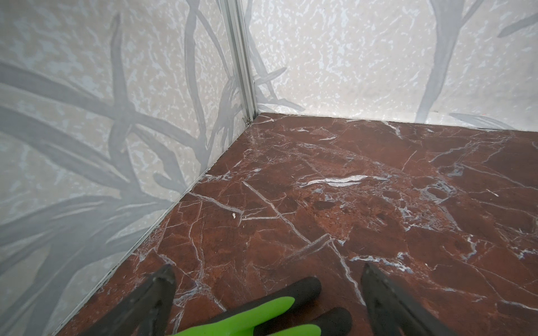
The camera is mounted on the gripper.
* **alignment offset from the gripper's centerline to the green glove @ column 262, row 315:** 0.3 centimeters to the left; 8.2 centimeters down
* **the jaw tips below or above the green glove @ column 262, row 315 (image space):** above
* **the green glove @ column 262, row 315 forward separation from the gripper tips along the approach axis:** 2.6 centimeters
